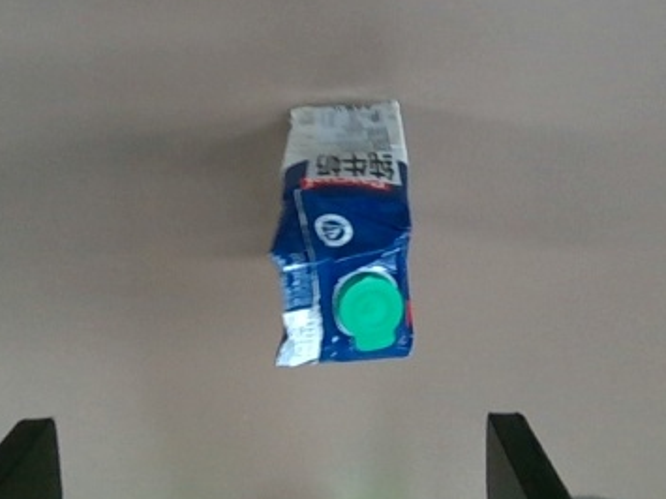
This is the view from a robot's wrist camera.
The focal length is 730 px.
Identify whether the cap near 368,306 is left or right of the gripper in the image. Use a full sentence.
Relative to my fingers, the cap near 368,306 is on my right.
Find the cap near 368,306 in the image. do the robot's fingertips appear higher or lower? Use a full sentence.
The robot's fingertips are lower in the image.
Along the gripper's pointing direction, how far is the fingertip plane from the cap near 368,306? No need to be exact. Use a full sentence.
Depth-wise, along the approach, the cap near 368,306 lies in front of the fingers by 17 cm.
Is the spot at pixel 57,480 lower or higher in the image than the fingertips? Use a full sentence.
In the image, the spot at pixel 57,480 appears lower than the fingertips.
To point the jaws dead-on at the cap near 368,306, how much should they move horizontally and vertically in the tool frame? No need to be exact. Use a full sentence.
The sideways and vertical offset from the gripper's axis to the cap near 368,306 is 3 cm to the right and 3 cm down.
